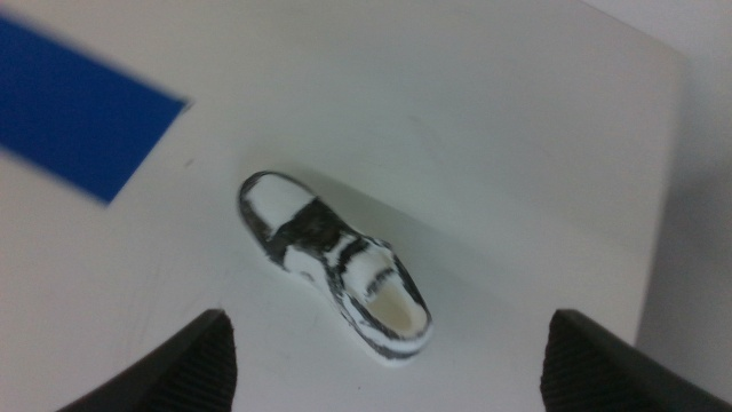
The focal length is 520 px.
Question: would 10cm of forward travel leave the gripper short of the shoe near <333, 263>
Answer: yes

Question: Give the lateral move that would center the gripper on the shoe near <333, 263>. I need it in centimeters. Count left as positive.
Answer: +2.8

